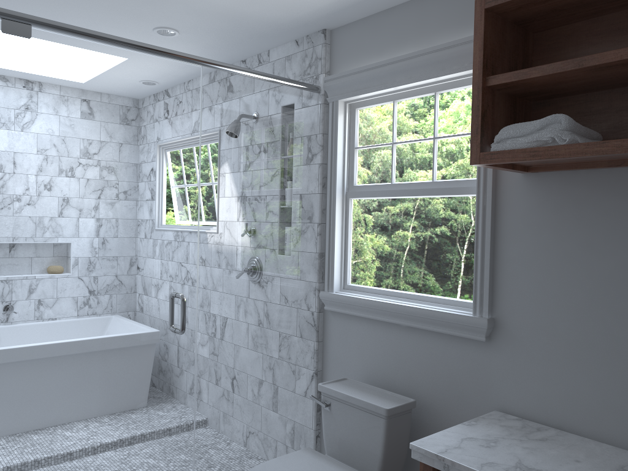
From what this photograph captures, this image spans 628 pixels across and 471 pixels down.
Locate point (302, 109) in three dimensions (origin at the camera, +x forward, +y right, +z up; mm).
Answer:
(6802, -142, 1576)

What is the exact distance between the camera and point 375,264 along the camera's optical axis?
48.6 feet

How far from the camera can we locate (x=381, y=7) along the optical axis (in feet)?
8.61

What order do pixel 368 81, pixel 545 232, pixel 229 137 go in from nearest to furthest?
pixel 545 232 < pixel 368 81 < pixel 229 137

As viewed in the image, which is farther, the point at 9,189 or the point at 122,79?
the point at 122,79

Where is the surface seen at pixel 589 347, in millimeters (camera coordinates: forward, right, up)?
(1920, 973, -395)

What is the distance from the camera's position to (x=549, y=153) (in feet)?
5.48

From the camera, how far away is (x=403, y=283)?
14492mm

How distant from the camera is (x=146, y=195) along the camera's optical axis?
6.64 meters

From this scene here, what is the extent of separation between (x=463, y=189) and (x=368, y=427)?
112 cm

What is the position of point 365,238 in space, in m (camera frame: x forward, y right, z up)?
(15.04, 1.42, -0.08)

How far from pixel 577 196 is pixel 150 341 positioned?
14.6 ft

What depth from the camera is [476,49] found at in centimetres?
186

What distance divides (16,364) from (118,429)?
1016 millimetres

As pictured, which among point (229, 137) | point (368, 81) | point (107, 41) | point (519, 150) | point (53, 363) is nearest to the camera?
point (519, 150)

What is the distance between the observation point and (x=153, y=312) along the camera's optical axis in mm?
5981

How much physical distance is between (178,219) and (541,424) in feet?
17.2

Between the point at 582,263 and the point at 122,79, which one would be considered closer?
the point at 582,263

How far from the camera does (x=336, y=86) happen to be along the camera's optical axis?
2850 mm

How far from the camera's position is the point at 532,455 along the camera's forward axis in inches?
69.0

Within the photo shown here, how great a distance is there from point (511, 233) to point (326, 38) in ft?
4.92

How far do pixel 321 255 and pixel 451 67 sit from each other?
3.87 feet

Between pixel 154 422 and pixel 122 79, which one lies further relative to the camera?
pixel 122 79
